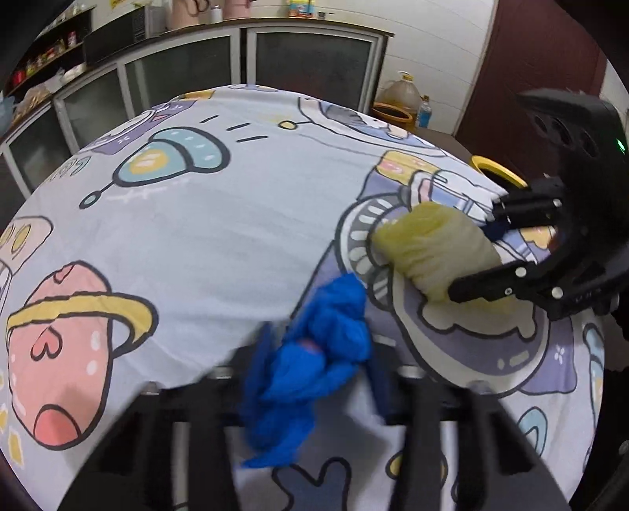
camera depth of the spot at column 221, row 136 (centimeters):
23.5
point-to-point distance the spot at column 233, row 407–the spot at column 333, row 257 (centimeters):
10.9
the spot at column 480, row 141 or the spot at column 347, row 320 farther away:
spot at column 480, row 141
